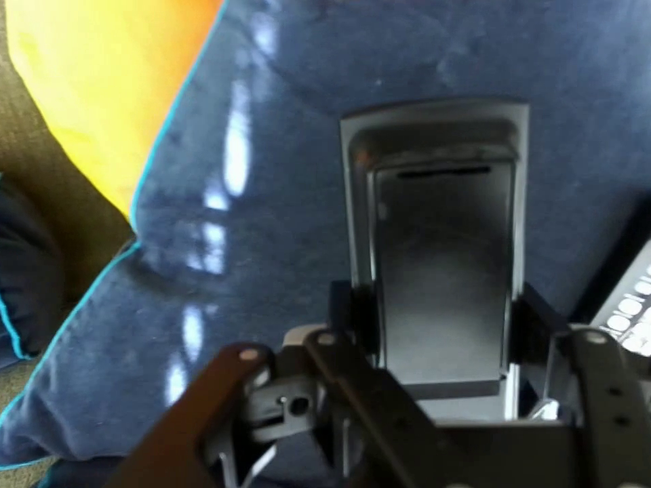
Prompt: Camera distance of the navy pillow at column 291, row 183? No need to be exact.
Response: 21 centimetres

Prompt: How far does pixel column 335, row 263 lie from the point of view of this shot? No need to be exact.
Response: 22 centimetres

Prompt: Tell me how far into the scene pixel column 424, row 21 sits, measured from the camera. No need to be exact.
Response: 19 centimetres

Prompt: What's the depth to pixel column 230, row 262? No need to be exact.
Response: 22 centimetres

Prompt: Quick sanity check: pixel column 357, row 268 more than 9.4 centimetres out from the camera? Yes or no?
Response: yes

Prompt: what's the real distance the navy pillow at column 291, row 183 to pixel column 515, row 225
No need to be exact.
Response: 10 centimetres

